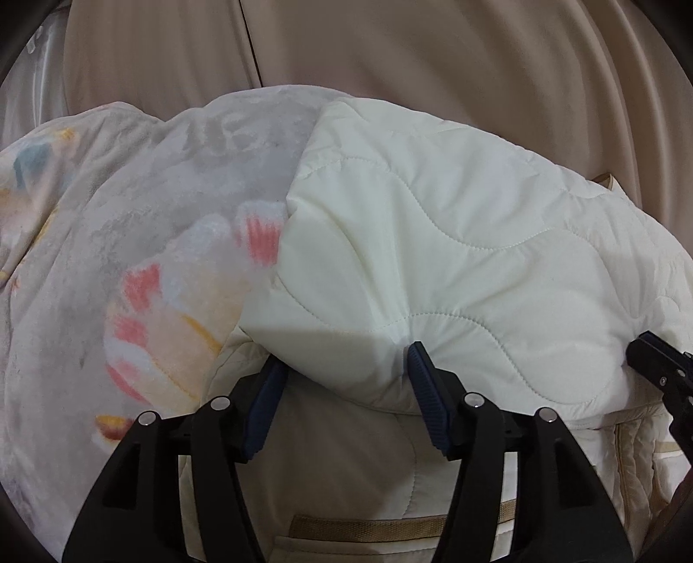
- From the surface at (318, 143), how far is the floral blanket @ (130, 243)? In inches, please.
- approximately 6.7 inches
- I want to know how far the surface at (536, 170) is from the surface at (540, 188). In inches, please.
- approximately 0.8 inches
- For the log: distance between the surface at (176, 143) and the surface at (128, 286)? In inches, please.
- approximately 6.5 inches
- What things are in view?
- White quilted garment, grey floral fabric, beige cloth, black gripper fingers
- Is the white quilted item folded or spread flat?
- It is folded over on itself.
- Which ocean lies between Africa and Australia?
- The Indian Ocean
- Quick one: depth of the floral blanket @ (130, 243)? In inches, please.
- approximately 6.5 inches
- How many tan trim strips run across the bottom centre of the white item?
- There is one tan strip there.
